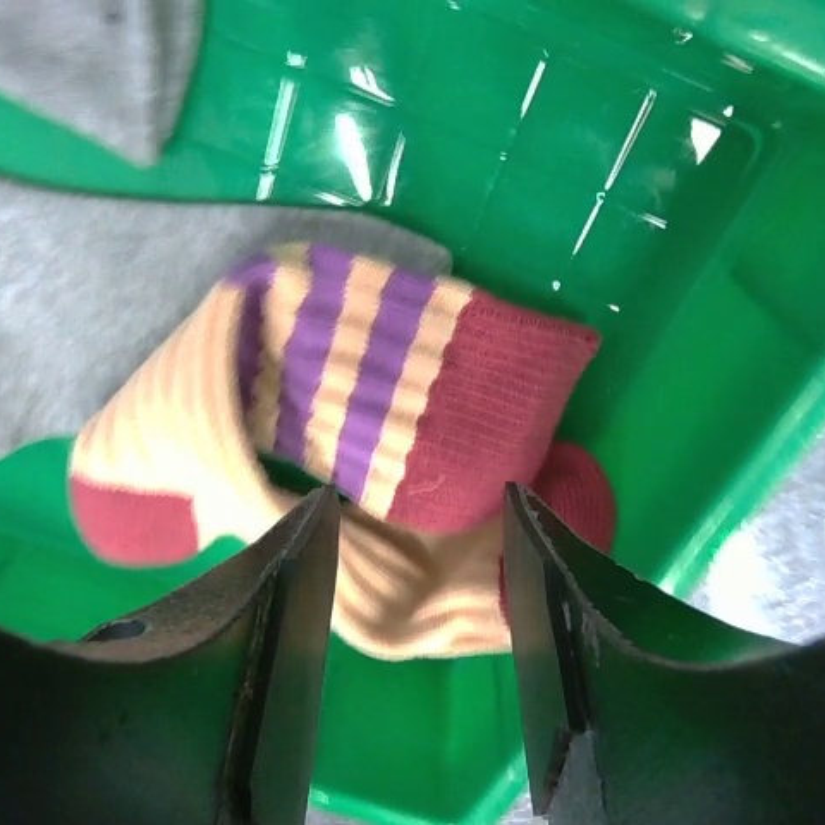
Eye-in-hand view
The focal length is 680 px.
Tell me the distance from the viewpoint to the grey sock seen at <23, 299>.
That's 19 cm.
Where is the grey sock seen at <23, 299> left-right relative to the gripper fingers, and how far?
Something like 11 cm left.
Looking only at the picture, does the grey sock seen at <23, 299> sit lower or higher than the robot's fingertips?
The grey sock seen at <23, 299> is higher in the picture.
